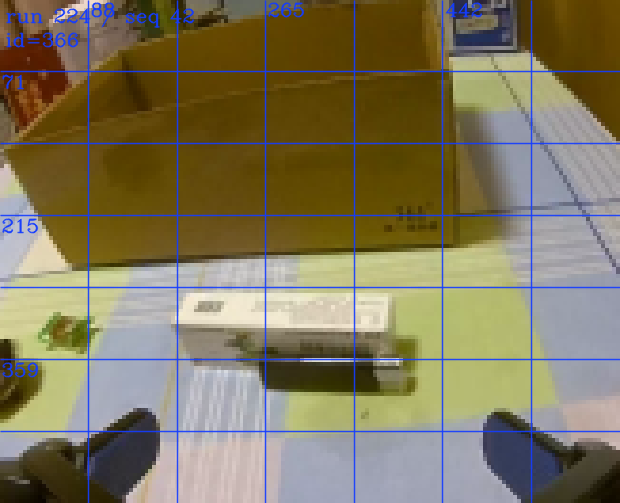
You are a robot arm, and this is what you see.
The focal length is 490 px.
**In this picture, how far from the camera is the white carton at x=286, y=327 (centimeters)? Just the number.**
26.1

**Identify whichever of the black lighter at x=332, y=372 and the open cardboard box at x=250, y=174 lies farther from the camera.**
open cardboard box

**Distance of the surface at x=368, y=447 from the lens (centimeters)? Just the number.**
23.4

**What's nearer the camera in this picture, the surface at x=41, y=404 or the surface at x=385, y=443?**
surface at x=385, y=443

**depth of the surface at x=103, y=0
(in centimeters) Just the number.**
55.8

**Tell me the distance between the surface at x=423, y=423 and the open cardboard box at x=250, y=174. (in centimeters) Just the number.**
18.9

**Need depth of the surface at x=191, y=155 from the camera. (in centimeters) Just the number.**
31.7

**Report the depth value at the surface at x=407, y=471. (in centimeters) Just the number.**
21.9

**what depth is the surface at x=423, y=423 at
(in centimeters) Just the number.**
23.9

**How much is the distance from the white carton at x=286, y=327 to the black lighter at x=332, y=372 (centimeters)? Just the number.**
3.4

